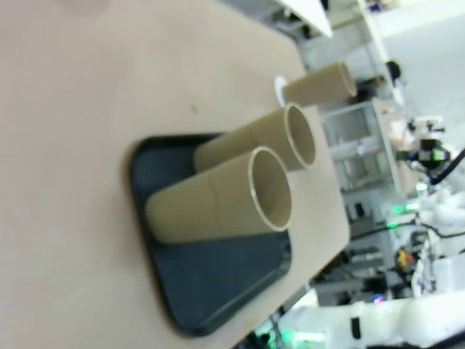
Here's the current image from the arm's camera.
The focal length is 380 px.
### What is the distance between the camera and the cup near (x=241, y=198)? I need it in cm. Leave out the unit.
35.3

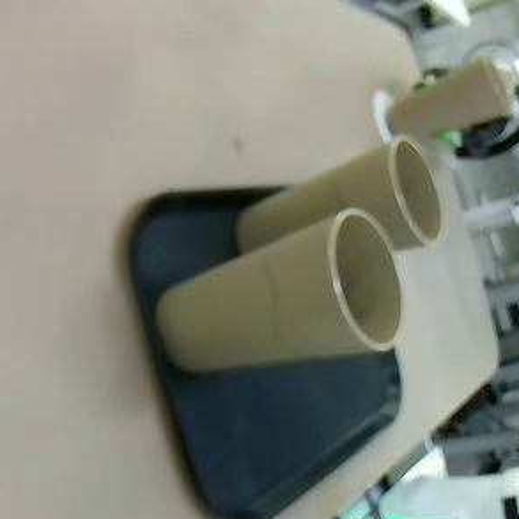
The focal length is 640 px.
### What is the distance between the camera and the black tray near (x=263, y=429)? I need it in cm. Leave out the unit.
52.1

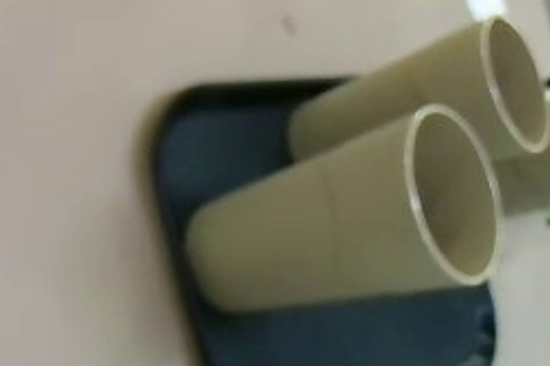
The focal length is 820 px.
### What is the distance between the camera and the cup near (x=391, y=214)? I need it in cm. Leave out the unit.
35.3

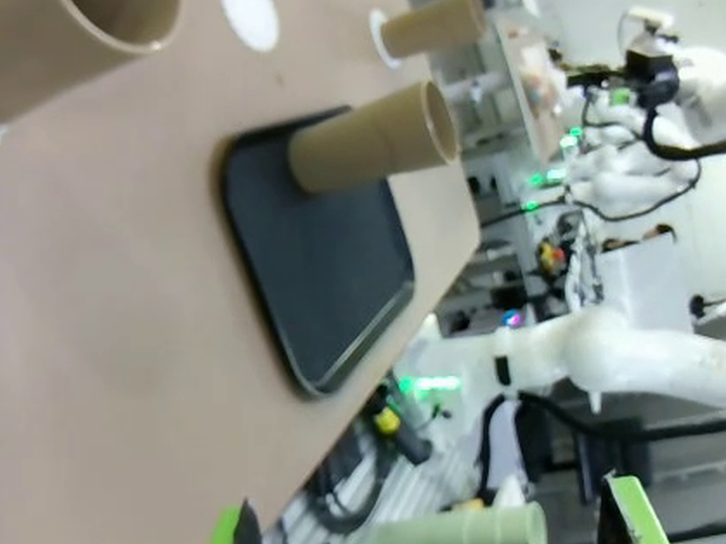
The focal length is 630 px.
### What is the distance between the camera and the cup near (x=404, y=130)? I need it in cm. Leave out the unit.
56.2

